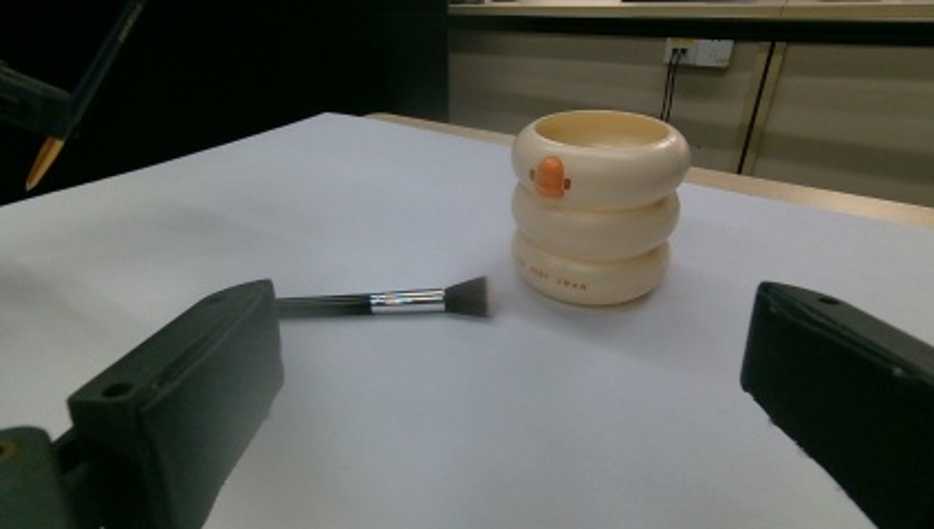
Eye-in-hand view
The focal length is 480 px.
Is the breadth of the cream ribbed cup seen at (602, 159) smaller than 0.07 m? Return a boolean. false
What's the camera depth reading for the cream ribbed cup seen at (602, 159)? roughly 0.245 m
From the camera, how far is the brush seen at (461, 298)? roughly 0.289 m
